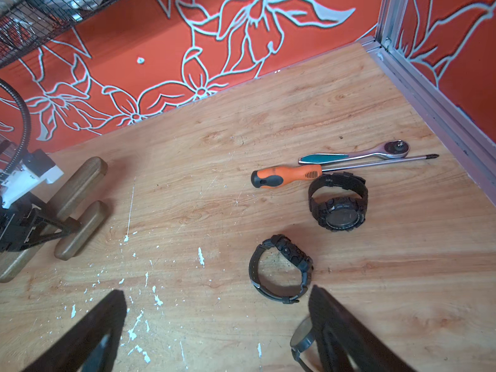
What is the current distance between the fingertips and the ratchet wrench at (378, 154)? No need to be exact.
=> 13 in.
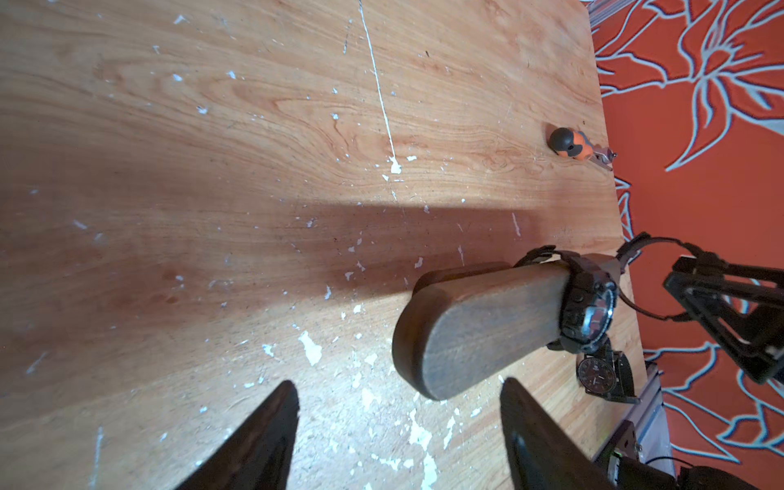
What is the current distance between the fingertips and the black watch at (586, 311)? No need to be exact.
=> 6 in.
